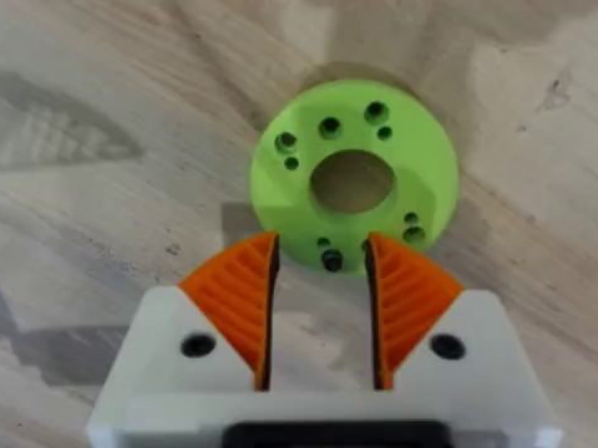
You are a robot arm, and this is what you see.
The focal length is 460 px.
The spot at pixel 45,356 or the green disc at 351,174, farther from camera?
the spot at pixel 45,356
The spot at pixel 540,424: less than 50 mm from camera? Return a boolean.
false
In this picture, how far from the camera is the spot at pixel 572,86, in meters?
about 0.175 m
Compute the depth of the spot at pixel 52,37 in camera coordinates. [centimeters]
about 18.4 cm
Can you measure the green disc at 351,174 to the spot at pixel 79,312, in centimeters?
about 16.9 cm
